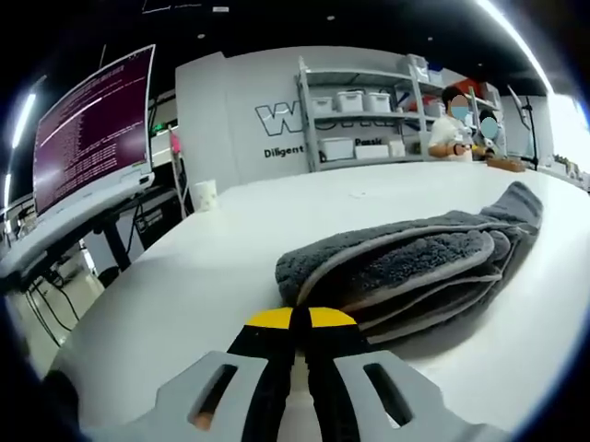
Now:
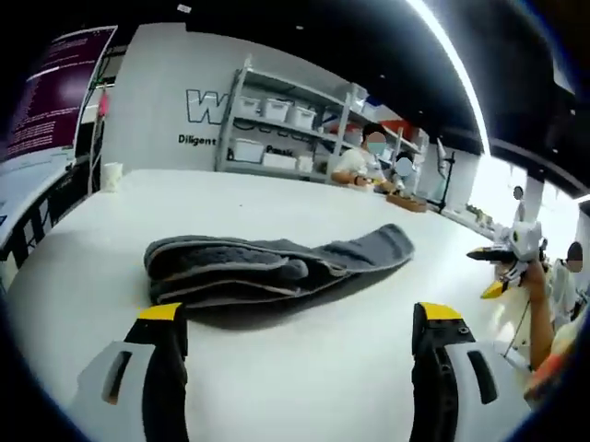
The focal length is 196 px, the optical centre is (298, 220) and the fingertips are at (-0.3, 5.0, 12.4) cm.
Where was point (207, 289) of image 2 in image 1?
[405, 311]
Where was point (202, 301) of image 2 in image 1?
[394, 330]
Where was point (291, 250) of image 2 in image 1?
[483, 222]
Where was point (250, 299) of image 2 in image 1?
[461, 305]
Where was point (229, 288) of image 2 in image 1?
[434, 299]
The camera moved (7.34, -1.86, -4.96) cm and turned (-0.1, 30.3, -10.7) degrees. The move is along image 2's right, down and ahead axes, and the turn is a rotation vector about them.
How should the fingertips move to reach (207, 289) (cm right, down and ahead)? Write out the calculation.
In image 1: (405, 311)
Lens distortion: too large to triangulate
Depth ≈ 15.8 cm
Right of the camera ≈ -8.3 cm
Down from the camera ≈ 6.3 cm
Offset = (right, down, depth) - fingertips = (-8.3, 6.3, 15.8) - (-0.3, 5.0, 12.4) = (-8.0, 1.3, 3.4) cm
Between the fingers? no
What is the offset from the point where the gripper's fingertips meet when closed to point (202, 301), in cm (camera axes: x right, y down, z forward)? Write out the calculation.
In image 1: (394, 330)
Lens distortion: too large to triangulate
Depth ≈ 15.2 cm
Right of the camera ≈ -8.8 cm
Down from the camera ≈ 7.4 cm
Offset = (right, down, depth) - fingertips = (-8.8, 7.4, 15.2) - (-0.3, 5.0, 12.4) = (-8.5, 2.4, 2.8) cm
Between the fingers? no
